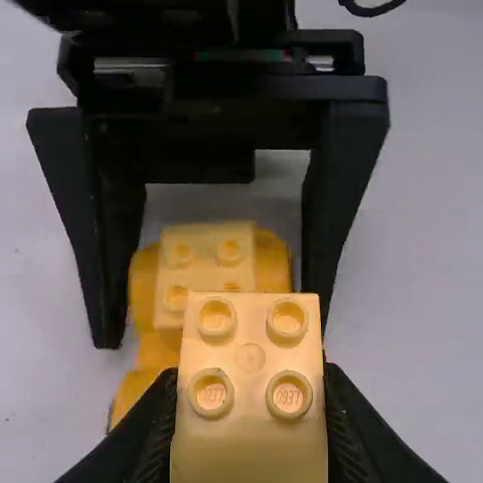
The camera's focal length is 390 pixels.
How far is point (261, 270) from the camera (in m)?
0.123
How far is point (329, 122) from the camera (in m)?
0.115
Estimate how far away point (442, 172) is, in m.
0.199
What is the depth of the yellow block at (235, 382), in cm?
8.3
